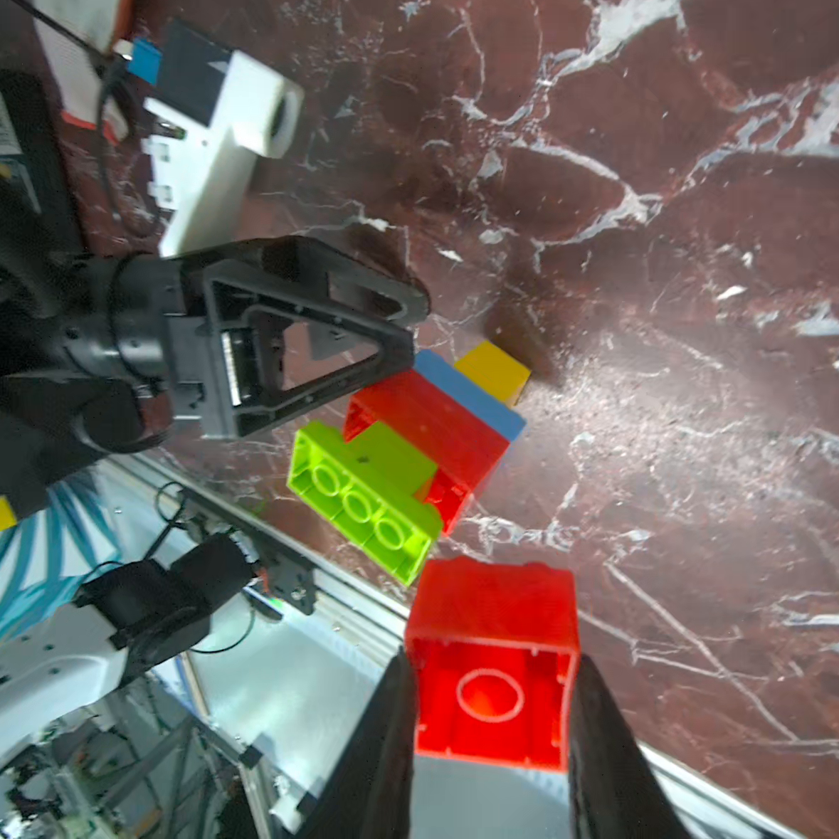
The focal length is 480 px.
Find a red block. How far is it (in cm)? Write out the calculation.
Position in the image: (492, 632)
Edges: (406, 651), (575, 670)
Span in the image = sqrt((575 - 406)^2 + (670 - 651)^2) = 170 px
Real span ≈ 3.2 cm
Depth = focal length * real span / span in the image = 480 * 3.2 / 170 = 9.0 cm
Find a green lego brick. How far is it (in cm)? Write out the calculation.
Position in the image: (359, 478)
Edges: (302, 428), (436, 538)
Span in the image = sqrt((436 - 302)^2 + (538 - 428)^2) = 173 px
Real span ≈ 6.4 cm
Depth = focal length * real span / span in the image = 480 * 6.4 / 173 = 17.8 cm
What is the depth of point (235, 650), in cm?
66.2
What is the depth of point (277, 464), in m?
0.436
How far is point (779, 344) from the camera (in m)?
0.210
